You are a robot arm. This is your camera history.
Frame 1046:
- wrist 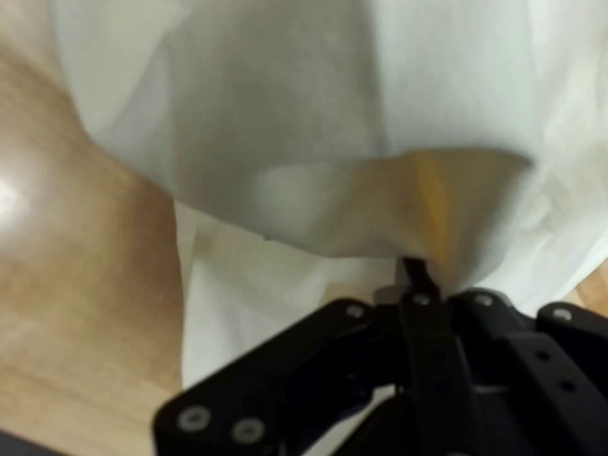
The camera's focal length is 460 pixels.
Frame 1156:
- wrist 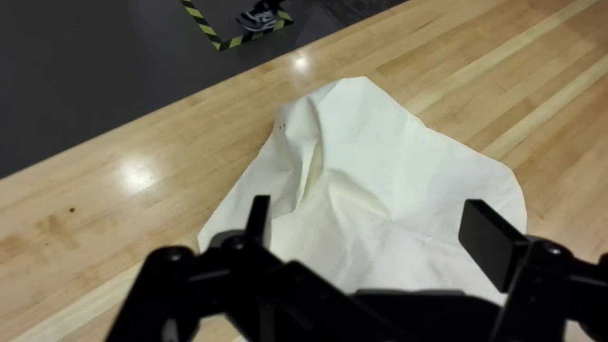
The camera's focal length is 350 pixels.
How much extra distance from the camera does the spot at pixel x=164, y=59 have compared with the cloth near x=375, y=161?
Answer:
49.4 inches
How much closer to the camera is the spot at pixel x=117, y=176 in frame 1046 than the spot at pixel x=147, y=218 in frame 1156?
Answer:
8.3 inches
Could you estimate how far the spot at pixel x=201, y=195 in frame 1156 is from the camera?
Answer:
18.0 inches
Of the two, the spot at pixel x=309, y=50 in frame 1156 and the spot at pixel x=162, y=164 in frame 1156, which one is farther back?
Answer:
The spot at pixel x=309, y=50 in frame 1156
